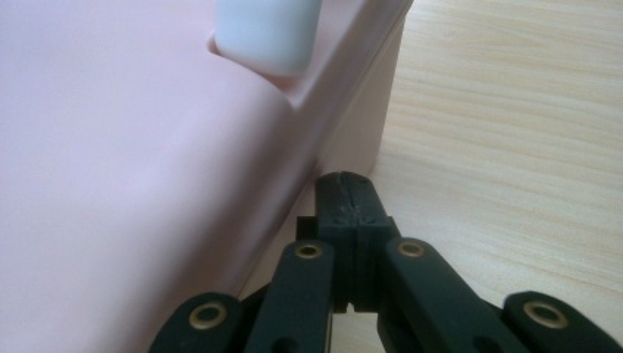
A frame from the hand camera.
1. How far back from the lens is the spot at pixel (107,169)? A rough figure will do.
about 7 cm
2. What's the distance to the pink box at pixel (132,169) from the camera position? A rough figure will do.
about 7 cm
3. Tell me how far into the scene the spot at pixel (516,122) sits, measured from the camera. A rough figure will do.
about 21 cm
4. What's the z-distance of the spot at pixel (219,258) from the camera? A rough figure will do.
about 7 cm
